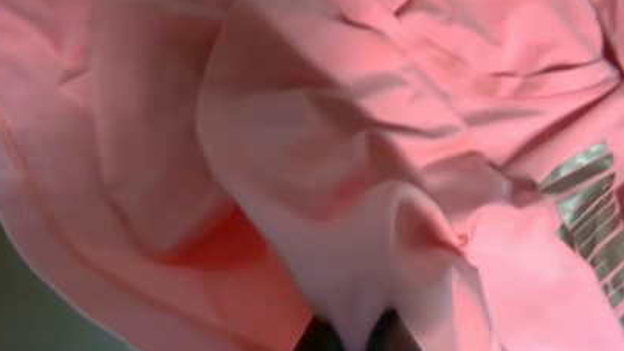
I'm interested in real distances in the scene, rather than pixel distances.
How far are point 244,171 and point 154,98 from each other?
64 millimetres

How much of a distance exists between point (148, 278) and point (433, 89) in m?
0.194

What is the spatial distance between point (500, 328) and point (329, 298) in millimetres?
246

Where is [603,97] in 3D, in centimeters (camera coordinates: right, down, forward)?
(20.3, -5.5, 33.3)

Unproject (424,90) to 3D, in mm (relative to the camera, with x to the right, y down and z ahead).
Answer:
(68, -51, 297)

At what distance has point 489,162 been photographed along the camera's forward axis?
314mm

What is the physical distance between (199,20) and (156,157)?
0.079 meters

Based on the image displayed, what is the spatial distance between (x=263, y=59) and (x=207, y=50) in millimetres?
32

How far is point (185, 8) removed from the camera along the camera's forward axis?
280 mm

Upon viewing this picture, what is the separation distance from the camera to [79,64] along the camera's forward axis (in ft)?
0.922

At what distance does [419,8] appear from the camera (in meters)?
0.309

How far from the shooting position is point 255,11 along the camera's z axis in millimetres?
274

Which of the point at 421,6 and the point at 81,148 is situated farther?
the point at 421,6

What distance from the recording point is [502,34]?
31.4 cm

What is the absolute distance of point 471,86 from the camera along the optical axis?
0.317m

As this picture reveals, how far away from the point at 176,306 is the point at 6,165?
114 mm

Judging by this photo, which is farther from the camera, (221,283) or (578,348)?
(578,348)

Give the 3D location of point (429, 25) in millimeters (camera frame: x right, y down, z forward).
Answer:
(74, -94, 309)

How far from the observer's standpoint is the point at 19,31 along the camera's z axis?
0.900 feet

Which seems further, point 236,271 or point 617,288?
point 617,288

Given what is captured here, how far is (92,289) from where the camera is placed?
0.902 feet
